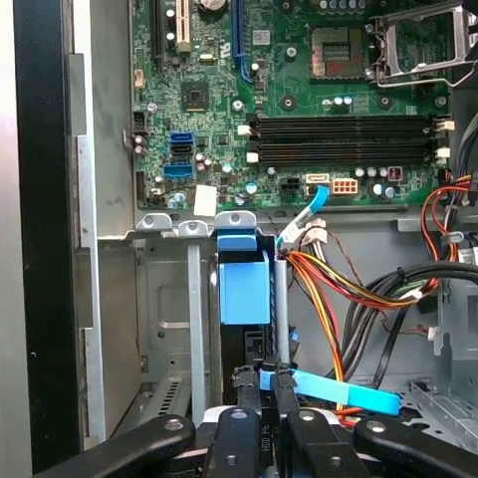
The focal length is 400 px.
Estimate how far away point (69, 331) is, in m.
0.150
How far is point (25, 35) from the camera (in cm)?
14.6
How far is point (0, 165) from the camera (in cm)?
32.3
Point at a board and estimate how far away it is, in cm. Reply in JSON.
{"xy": [279, 25], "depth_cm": 30.7}
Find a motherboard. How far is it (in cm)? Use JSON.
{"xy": [261, 107], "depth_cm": 30.6}
